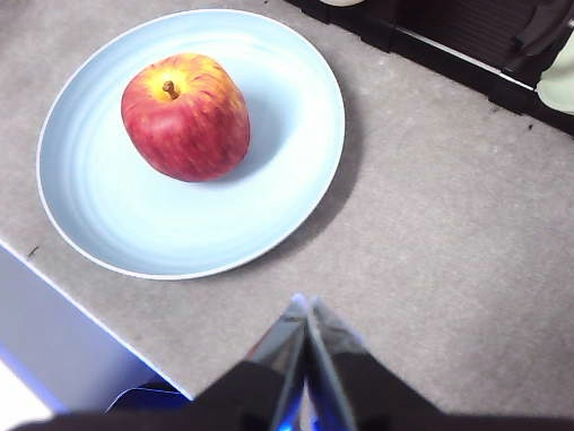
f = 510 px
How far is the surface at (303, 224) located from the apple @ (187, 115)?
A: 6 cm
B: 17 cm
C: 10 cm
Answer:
C: 10 cm
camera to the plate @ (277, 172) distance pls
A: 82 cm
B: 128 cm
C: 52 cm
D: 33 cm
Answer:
D: 33 cm
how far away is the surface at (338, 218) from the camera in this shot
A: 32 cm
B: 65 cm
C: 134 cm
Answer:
A: 32 cm
